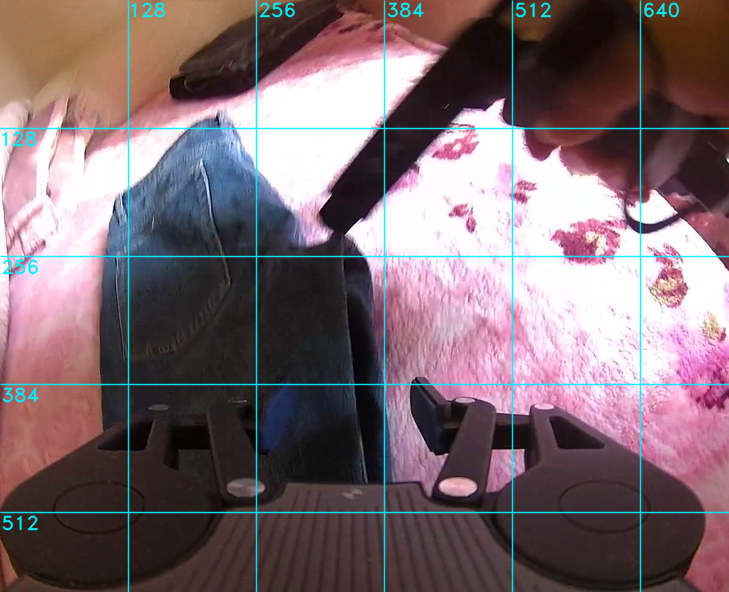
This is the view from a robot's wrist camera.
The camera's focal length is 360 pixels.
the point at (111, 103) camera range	71.3 centimeters
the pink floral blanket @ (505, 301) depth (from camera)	20.8 centimeters
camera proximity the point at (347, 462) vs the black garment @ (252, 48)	the point at (347, 462)
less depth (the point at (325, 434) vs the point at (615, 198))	the point at (325, 434)
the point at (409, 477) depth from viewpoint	17.2 centimeters
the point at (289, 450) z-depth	17.2 centimeters
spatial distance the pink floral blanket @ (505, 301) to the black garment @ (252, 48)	64.1 centimeters
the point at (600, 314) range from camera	18.3 centimeters
